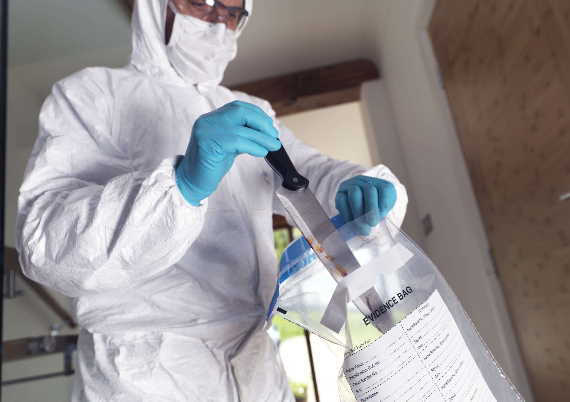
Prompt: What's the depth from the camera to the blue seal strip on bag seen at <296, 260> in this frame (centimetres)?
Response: approximately 69.0 centimetres

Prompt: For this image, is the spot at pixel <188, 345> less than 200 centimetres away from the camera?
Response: yep

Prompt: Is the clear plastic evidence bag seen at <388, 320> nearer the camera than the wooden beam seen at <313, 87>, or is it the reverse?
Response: the clear plastic evidence bag

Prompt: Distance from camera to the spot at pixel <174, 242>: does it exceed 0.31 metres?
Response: yep

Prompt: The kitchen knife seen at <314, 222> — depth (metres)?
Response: approximately 0.673 metres

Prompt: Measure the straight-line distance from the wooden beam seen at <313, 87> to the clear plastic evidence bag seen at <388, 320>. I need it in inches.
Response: approximately 90.2 inches

